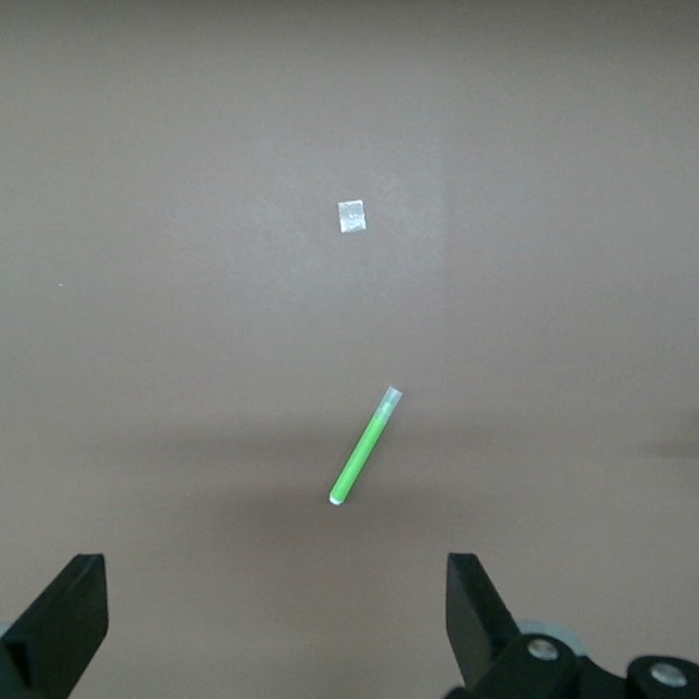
<question>gripper has to go right for the green pen?</question>
<answer>Yep</answer>
<question>gripper has to go right for the small pale scrap seen at 350,208?</question>
<answer>Yep</answer>
<question>Using the camera on the wrist, should the hand be nudged up or down to point right at the small pale scrap seen at 350,208?</question>
<answer>Up</answer>
<question>Given the gripper's current pointing direction, how far ahead of the fingertips is the green pen? Give it in meters. Round it.</question>
<answer>Roughly 0.40 metres</answer>
<question>How much does the wrist need to advance for the fingertips to be even with the small pale scrap seen at 350,208? Give it in meters. Round it.</question>
<answer>Roughly 0.41 metres</answer>
